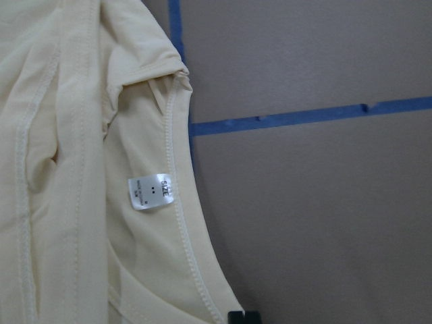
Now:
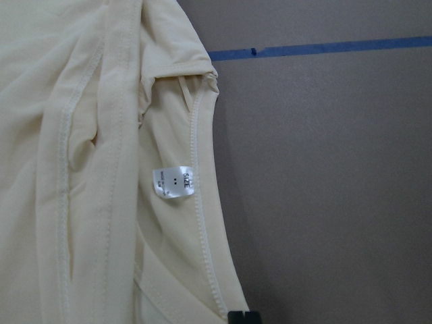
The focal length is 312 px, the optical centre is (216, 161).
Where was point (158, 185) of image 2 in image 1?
moved
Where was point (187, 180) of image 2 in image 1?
moved
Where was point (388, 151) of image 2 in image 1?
out of view
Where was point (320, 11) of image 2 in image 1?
[399, 54]
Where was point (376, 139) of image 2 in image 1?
out of view
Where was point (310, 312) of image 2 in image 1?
out of view
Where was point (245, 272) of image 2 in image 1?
out of view
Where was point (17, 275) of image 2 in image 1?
out of view
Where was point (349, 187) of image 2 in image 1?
out of view
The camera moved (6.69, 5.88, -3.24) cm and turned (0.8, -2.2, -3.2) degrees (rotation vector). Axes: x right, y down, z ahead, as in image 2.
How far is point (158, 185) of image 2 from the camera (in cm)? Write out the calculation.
In image 1: it moved, so can't triangulate
Depth by eye ≈ 20.8 cm
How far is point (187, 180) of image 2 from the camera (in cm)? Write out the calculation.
In image 1: it moved, so can't triangulate
Depth by eye ≈ 20.7 cm
